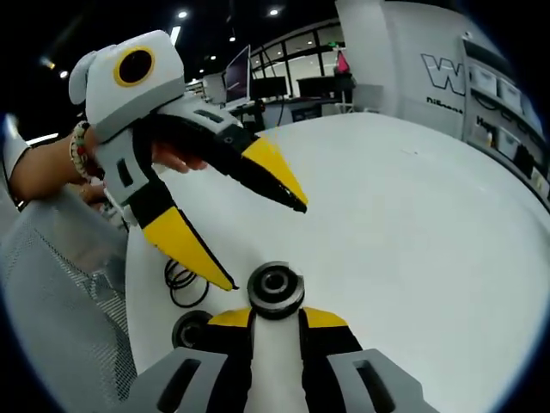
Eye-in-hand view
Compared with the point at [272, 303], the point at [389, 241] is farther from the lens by 0.045 m.
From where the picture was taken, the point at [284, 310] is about 0.112 m away.
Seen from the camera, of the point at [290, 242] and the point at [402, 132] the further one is the point at [402, 132].
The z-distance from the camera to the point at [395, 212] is 0.188 m.
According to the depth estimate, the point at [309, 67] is 2.594 m from the camera.
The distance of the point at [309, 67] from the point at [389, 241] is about 3.871 m.
